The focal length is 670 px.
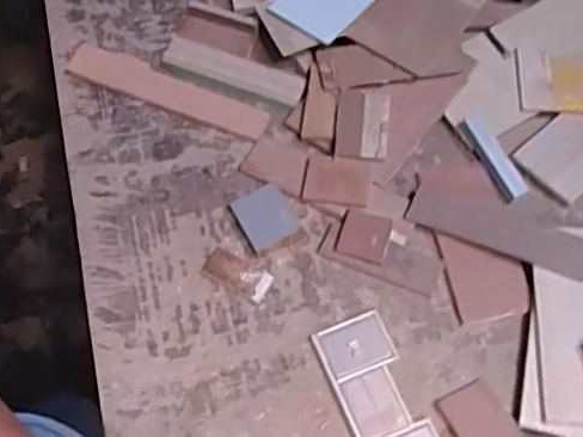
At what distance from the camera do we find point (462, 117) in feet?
2.413

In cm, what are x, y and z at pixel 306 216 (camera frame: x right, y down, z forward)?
(1.5, -0.2, 69.0)

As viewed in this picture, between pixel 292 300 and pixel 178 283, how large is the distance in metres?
0.112

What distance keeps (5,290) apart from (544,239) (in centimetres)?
119.1

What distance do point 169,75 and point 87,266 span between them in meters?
0.241

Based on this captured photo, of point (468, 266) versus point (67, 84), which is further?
point (67, 84)

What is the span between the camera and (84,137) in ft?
2.370

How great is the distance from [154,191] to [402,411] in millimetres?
329

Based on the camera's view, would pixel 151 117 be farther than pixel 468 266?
Yes

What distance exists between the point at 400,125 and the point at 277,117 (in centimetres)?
13.4

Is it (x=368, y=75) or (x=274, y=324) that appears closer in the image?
(x=274, y=324)

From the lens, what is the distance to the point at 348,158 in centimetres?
70.3

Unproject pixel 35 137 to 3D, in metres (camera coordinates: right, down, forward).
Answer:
(-0.633, -0.199, 1.642)

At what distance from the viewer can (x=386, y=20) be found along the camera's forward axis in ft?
2.475

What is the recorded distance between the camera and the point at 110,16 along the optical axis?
0.803 meters

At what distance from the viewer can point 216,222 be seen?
0.685 metres

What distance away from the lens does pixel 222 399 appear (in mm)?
608

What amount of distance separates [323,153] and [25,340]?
3.219ft

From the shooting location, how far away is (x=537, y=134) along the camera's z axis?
2.401 ft

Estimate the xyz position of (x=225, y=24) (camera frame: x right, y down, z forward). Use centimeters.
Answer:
(-7.7, -22.5, 78.0)

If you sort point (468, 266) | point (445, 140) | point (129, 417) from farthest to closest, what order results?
point (445, 140), point (468, 266), point (129, 417)

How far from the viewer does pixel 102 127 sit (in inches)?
28.66

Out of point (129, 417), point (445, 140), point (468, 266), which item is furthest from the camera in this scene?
point (445, 140)
